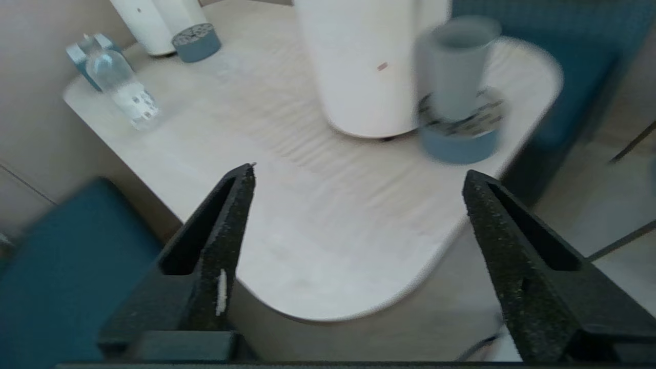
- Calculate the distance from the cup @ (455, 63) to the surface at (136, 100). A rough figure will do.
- My estimate is 607 millimeters.
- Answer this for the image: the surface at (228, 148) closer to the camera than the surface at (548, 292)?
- No.
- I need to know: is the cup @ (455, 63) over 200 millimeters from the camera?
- Yes.
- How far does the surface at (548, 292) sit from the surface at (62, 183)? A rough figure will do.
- Looks like 1367 millimeters.
